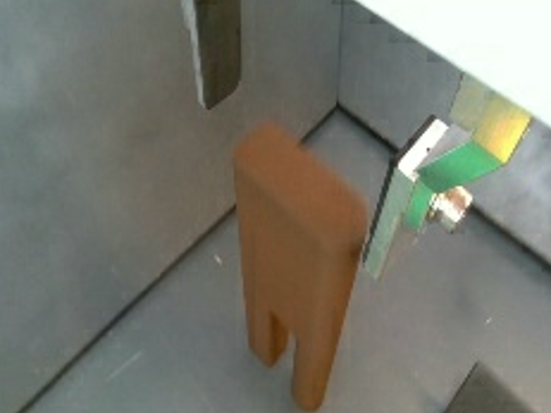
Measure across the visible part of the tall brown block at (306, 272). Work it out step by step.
Physical span ≈ 14.5 cm
Edge pixels: (296, 144), (317, 405)
Span in pixels = √((317 - 296)² + (405 - 144)²) = 262 px
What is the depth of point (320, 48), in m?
0.382
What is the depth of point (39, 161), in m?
0.257
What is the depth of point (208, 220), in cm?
32.4
